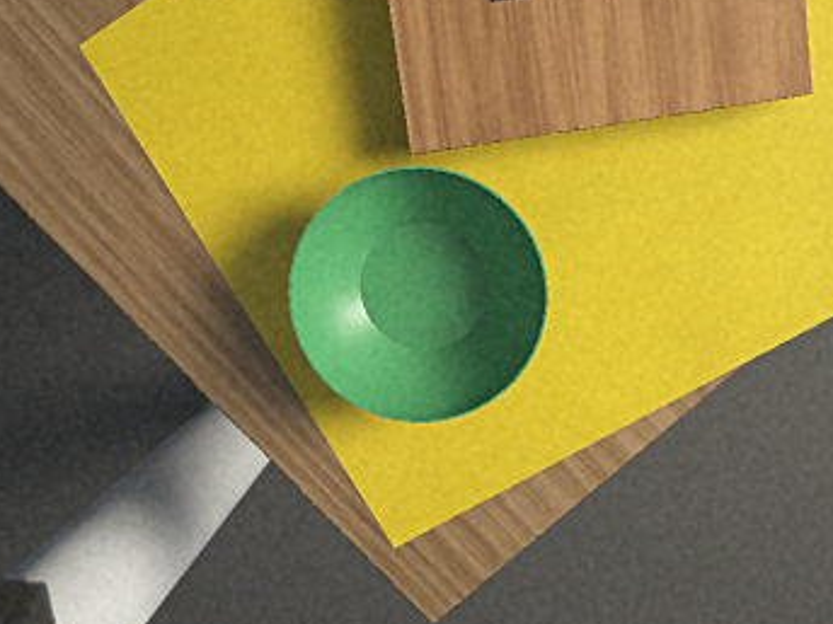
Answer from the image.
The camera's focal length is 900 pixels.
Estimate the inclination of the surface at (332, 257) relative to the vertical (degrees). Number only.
45
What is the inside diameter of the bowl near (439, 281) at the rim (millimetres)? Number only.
121
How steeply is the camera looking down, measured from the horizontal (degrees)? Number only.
78
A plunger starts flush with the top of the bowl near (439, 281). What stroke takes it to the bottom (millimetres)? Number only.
34
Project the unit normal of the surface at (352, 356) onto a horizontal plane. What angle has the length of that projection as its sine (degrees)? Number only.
47
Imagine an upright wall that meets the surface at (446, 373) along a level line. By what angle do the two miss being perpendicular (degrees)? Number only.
43
